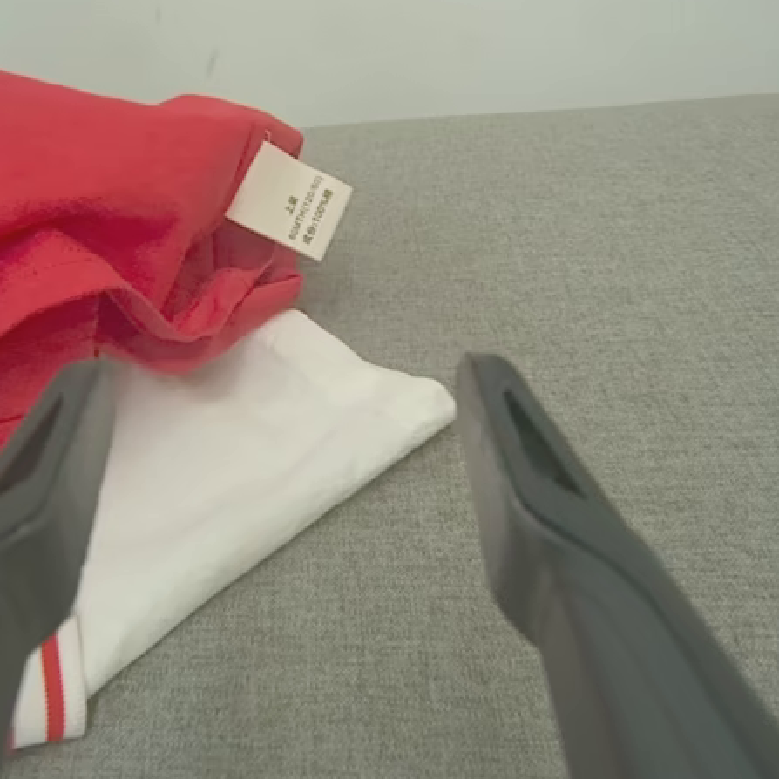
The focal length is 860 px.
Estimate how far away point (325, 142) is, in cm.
45.5
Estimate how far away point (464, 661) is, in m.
0.191
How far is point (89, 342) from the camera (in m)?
0.218
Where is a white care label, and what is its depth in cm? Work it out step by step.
Location: (293, 201)
Opposite edges: (243, 178), (335, 224)
Size in the image = √((335 − 243)² + (224 − 178)²) = 103 px
Physical size ≈ 3.1 cm
Depth = focal length × physical size ÷ size in the image = 860 × 3.1 ÷ 103 = 25.9 cm
